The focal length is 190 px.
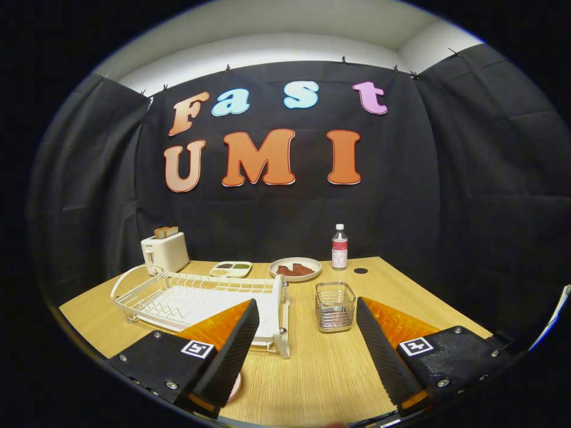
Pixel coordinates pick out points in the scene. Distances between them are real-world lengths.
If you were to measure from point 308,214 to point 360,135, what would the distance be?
0.513 metres

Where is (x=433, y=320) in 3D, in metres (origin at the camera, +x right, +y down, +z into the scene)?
(0.311, 0.262, 0.262)

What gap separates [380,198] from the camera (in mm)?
826

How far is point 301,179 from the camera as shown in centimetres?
85.8

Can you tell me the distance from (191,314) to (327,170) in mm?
809

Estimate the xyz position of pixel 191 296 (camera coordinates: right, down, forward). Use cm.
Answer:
(-28.1, 27.1, 47.5)

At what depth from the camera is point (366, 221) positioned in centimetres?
83.8

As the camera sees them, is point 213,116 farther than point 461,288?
Yes

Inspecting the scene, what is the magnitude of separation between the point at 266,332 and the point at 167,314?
0.879ft

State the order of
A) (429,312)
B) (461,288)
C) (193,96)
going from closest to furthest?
(429,312) → (461,288) → (193,96)

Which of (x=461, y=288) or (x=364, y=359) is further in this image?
(x=461, y=288)

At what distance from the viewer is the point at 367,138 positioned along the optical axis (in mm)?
819

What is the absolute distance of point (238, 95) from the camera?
0.870m

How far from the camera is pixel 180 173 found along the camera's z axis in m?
0.916

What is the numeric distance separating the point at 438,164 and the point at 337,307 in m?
0.963

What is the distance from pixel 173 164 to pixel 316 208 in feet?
2.654

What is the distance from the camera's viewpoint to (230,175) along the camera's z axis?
2.908ft

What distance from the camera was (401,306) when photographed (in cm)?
36.0

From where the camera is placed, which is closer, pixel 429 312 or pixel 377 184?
pixel 429 312

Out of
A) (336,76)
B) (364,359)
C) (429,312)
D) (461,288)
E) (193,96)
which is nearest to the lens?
(364,359)

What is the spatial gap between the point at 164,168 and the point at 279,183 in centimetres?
68.2

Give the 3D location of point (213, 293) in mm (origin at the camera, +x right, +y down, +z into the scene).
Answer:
(-218, 264, 506)

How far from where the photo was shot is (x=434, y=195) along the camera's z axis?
768 millimetres
